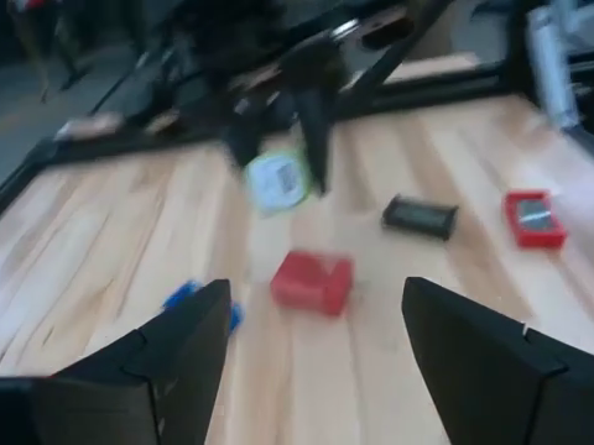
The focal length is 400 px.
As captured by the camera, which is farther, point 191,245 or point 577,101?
point 577,101

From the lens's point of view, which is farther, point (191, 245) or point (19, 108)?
point (19, 108)

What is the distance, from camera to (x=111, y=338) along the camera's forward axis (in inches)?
13.58

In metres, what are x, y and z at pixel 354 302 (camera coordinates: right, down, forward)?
(0.048, 0.067, 0.335)

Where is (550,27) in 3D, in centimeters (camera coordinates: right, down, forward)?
(31.8, -24.5, 51.0)

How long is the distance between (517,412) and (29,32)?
542.3 centimetres

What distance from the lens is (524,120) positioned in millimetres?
522

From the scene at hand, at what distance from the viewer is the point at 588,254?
0.336 metres

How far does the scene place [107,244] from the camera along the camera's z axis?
0.454m

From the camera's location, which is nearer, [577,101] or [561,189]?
[561,189]

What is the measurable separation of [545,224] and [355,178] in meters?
0.202

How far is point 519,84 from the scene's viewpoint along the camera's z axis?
57.0cm

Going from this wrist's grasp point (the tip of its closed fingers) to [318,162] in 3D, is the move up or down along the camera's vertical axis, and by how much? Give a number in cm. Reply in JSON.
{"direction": "up", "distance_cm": 5.5}

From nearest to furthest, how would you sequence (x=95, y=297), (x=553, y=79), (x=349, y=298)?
(x=349, y=298) < (x=95, y=297) < (x=553, y=79)

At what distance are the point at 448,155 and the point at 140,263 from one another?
0.376 meters

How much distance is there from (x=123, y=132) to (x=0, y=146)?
10.463 ft

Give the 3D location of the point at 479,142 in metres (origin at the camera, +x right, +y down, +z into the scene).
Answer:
(0.223, -0.098, 0.497)

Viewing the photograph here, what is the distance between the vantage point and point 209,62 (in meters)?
0.233

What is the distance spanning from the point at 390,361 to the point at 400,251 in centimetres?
11.5

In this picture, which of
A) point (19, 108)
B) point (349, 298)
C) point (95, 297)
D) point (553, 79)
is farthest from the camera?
point (19, 108)

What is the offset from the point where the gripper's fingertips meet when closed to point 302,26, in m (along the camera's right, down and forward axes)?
(-0.004, -0.131, 0.117)

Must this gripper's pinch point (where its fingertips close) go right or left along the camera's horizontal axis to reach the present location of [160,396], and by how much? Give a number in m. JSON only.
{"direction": "left", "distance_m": 0.027}

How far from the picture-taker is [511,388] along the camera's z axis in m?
0.065

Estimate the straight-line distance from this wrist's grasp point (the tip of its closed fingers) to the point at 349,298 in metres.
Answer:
0.237

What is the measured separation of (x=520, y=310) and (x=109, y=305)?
0.355m

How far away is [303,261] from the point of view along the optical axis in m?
0.342

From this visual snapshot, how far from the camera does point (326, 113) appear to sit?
228mm
